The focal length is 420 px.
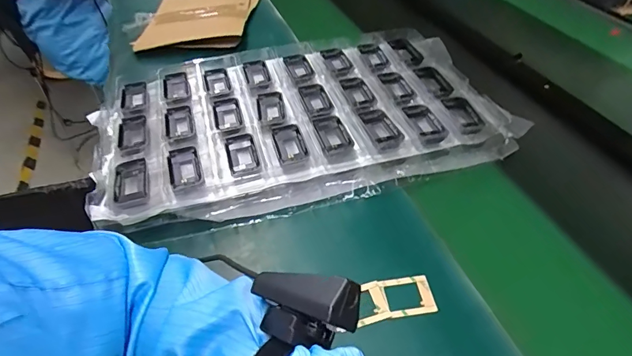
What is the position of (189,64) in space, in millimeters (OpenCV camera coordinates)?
(-195, -175, 647)

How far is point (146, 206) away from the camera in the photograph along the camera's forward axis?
460 millimetres

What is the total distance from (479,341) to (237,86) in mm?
442

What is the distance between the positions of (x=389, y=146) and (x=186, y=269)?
28.5 centimetres

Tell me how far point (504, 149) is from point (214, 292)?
0.428 m

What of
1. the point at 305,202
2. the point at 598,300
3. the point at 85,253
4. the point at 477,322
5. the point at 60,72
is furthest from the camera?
the point at 60,72

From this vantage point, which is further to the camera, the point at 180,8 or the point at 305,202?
the point at 180,8

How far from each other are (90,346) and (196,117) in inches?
15.30

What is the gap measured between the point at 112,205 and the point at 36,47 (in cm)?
122.1

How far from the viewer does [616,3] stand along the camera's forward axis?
0.839 meters

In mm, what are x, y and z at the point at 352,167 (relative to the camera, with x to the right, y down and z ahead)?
(43, -13, 496)

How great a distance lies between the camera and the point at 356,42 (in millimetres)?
686

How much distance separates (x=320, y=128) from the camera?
54.3 cm

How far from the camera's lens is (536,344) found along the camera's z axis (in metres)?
0.701

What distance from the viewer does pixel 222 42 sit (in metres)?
0.773

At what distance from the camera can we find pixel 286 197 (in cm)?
48.6

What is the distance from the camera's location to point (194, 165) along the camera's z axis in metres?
0.504

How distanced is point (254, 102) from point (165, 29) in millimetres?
370

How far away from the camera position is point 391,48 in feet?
2.209

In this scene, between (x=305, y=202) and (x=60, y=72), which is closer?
(x=305, y=202)

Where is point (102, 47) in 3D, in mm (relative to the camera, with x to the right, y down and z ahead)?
(-608, -373, 1196)

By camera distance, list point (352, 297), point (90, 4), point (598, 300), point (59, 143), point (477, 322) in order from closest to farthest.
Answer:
point (352, 297) → point (477, 322) → point (598, 300) → point (90, 4) → point (59, 143)

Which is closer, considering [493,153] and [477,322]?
[477,322]
